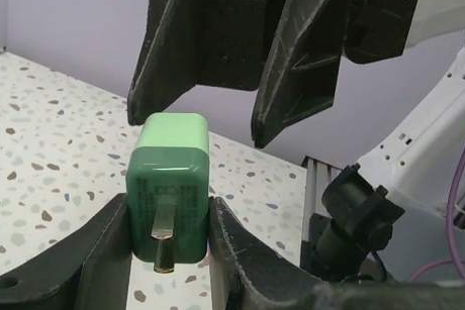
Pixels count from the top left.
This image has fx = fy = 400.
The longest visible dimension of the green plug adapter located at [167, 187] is 58 millimeters.
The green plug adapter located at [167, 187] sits 124 millimeters from the camera.
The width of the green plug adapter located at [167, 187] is 26 millimeters.
